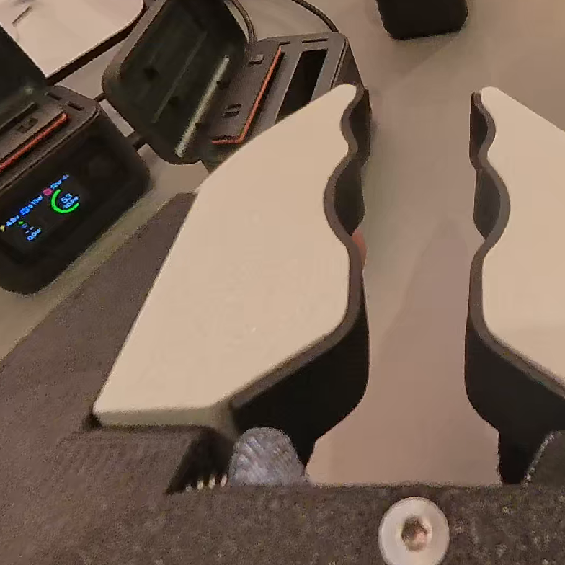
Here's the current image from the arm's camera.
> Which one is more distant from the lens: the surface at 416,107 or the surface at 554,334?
surface at 416,107
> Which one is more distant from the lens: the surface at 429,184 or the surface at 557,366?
surface at 429,184
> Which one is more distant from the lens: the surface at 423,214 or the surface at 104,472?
surface at 423,214
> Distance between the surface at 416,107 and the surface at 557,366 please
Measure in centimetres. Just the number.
22.3
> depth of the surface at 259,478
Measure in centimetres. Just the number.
6.4
